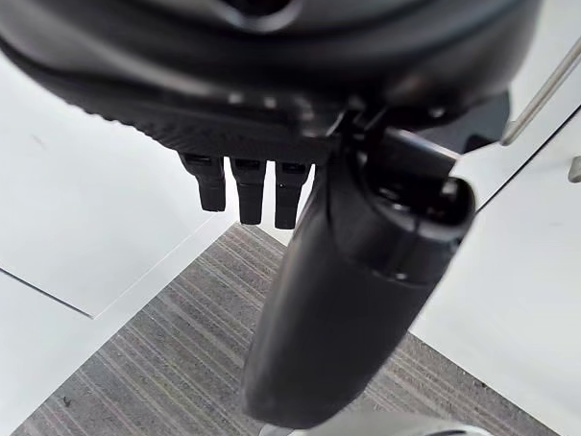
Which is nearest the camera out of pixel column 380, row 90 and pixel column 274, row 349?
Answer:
pixel column 380, row 90
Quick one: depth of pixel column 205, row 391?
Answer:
58.4 centimetres
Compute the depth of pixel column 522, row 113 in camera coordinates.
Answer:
21.7 centimetres
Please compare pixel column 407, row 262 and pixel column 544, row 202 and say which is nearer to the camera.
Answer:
pixel column 407, row 262
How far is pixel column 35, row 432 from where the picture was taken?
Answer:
54.2 centimetres
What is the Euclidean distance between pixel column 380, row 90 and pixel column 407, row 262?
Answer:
3.4 centimetres
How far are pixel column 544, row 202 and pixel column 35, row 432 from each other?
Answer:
88.6 centimetres
